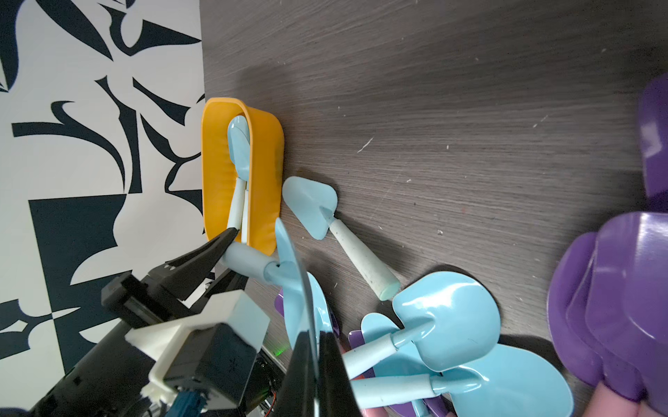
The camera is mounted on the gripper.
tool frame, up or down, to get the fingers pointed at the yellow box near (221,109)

You'd move up.

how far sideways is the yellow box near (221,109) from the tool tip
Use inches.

6.3 in to the left, roughly.

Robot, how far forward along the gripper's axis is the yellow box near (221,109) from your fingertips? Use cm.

Estimated 33.0 cm.

